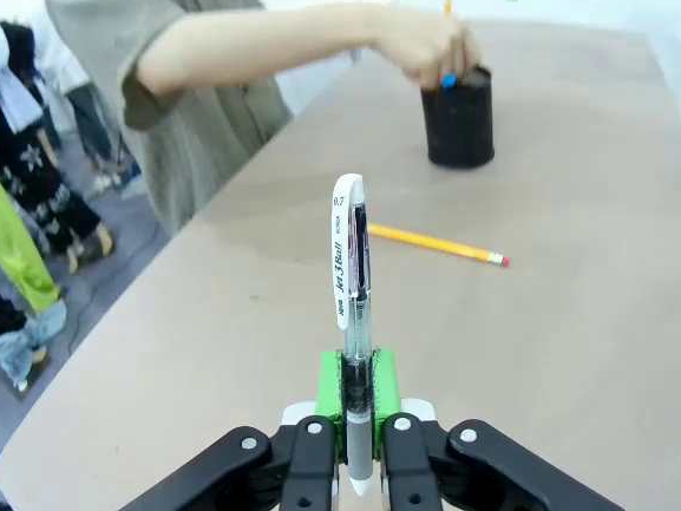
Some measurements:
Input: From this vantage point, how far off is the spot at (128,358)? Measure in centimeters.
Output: Roughly 37 centimeters.
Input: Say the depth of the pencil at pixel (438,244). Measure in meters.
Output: The pencil at pixel (438,244) sits about 0.38 meters away.
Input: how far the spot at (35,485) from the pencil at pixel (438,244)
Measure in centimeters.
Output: My estimate is 44 centimeters.
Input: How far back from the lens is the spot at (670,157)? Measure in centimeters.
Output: Looks like 40 centimeters.
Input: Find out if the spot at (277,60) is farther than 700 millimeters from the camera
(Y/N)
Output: N
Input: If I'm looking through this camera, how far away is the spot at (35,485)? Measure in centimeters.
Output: Roughly 28 centimeters from the viewpoint.
